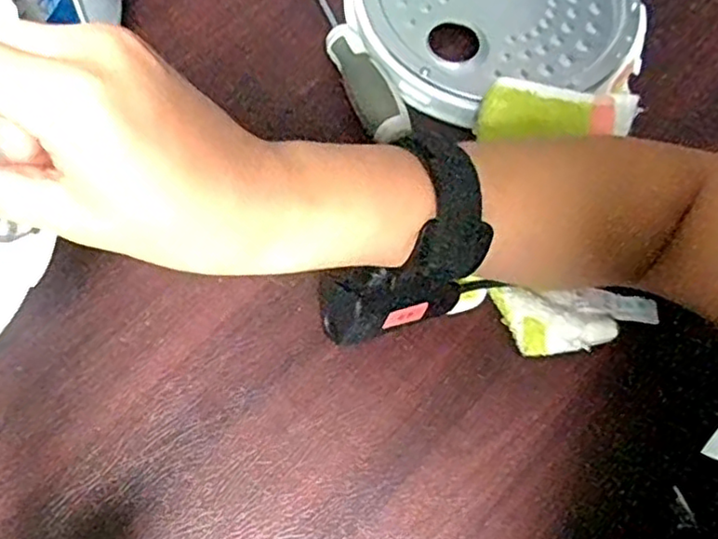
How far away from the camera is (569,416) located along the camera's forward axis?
35.3cm

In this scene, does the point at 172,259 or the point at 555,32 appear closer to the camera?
the point at 172,259

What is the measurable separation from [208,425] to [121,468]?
50mm

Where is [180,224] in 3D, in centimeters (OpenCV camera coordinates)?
(-6.0, -1.5, 22.0)

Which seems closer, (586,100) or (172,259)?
(172,259)

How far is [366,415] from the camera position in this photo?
0.348 m

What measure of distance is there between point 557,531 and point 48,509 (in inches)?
10.32

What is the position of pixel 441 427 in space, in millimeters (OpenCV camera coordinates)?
(45, 87, 349)

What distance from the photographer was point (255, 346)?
35.8 centimetres

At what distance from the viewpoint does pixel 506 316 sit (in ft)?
1.201

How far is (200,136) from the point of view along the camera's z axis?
217 millimetres

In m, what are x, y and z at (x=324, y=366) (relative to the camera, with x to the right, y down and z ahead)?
(-0.019, 0.055, 0.358)

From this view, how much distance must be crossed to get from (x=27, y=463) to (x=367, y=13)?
0.348 m

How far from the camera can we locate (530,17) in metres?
0.463

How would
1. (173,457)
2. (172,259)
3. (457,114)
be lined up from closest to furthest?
(172,259) < (173,457) < (457,114)

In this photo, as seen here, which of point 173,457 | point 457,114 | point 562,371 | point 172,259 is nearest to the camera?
point 172,259

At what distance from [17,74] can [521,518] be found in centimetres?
29.7

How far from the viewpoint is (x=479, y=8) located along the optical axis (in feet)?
1.505

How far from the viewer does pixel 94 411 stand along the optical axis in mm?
336

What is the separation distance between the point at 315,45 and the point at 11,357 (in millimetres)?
277

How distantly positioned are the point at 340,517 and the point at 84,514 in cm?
13.1

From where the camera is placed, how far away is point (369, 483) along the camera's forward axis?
0.332 m

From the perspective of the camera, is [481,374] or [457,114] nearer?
[481,374]
